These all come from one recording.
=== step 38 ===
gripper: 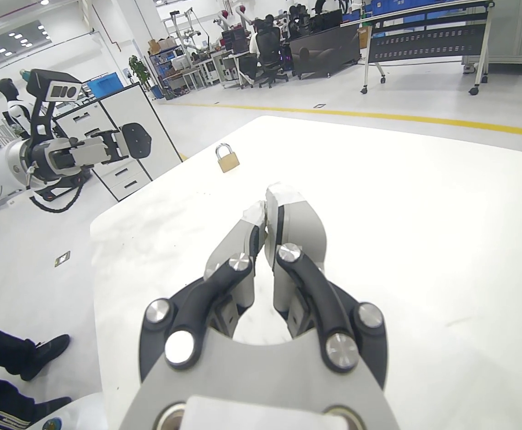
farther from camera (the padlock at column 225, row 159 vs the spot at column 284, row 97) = the spot at column 284, row 97
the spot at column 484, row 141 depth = 135.4 cm
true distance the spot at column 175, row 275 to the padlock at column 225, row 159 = 29.2 cm
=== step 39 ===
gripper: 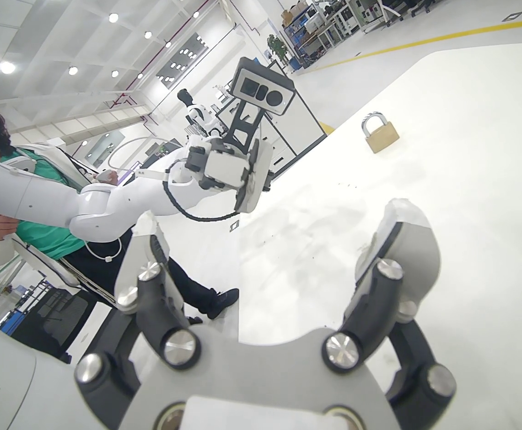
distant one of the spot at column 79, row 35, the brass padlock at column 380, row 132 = the spot at column 79, row 35
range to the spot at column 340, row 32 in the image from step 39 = 451.1 cm
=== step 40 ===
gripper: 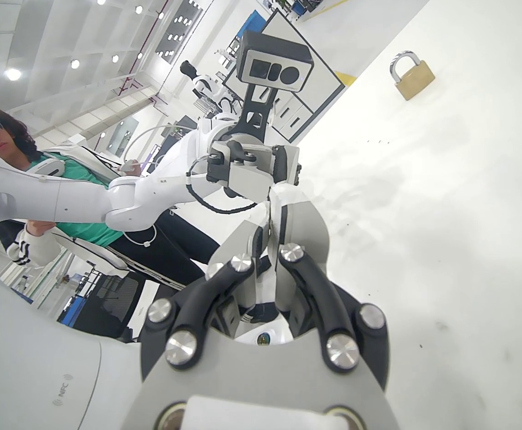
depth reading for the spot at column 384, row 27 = 198.3 cm
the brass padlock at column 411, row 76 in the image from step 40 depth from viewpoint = 29.2 cm
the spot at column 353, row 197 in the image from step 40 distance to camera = 30.0 cm
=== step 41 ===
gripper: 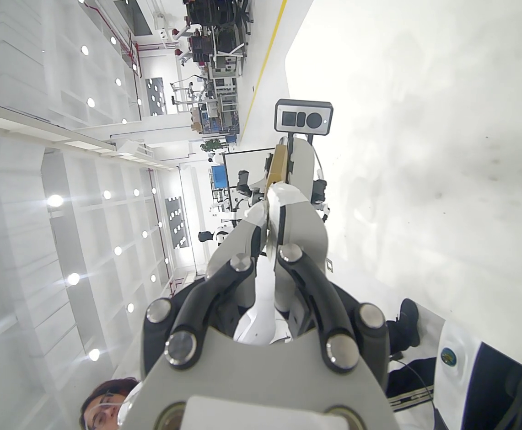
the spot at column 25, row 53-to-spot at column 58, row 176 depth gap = 86.3 cm
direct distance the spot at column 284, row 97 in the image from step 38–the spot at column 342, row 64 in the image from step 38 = 127.9 cm
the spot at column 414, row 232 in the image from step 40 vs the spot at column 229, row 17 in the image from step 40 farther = the spot at column 229, row 17 in the image from step 40
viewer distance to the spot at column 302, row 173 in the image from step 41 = 17.4 cm
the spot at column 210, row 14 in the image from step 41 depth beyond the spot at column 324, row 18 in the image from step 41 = 306.7 cm
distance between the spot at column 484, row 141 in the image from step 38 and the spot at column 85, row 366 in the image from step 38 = 271.6 cm
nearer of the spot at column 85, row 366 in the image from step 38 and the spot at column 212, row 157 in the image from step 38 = the spot at column 212, row 157 in the image from step 38
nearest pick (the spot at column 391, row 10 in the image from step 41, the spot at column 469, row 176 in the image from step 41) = the spot at column 469, row 176 in the image from step 41
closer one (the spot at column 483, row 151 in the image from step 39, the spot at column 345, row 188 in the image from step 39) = the spot at column 483, row 151 in the image from step 39
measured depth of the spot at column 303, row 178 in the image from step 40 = 43.3 cm
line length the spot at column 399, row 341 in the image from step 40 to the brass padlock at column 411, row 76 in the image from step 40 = 33.3 cm
